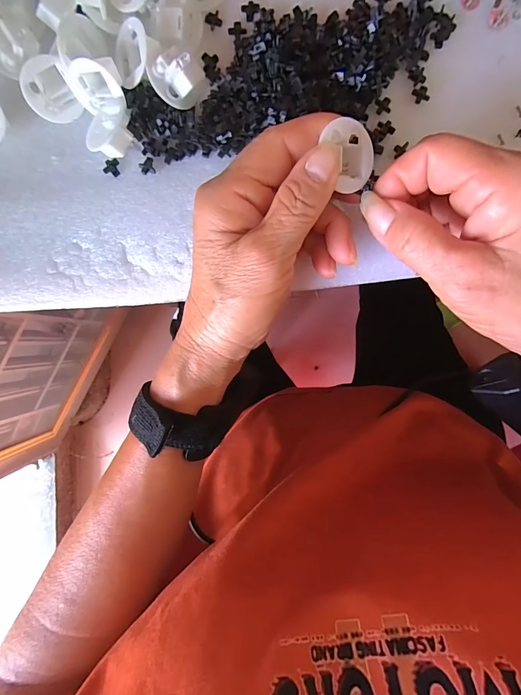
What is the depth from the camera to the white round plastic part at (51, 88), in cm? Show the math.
Opposite edges: (31, 57), (65, 124)
Real size across the line of sight ≈ 4.4 cm
Size in the image = √((65 - 31)² + (124 - 57)²) = 75 px
Focal length ≈ 350 px
Distance = focal length × real size / size in the image = 350 × 4.4 / 75 = 20.5 cm
